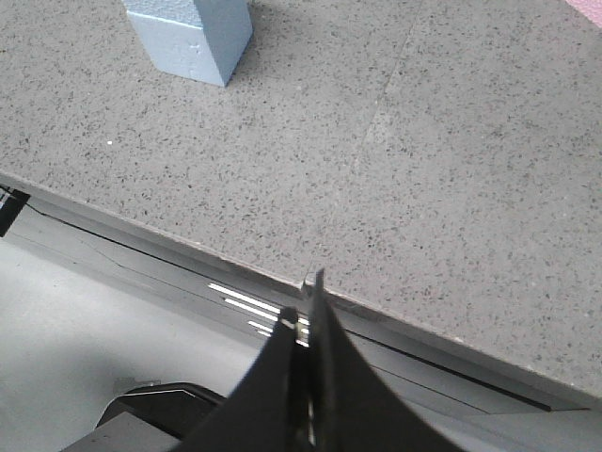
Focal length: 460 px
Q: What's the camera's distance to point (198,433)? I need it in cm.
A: 7 centimetres.
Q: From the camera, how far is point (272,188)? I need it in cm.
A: 32 centimetres.
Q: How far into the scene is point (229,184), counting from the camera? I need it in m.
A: 0.32 metres.
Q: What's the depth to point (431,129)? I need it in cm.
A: 33 centimetres.
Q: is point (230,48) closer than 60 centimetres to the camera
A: Yep.
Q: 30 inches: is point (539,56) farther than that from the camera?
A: Nope.
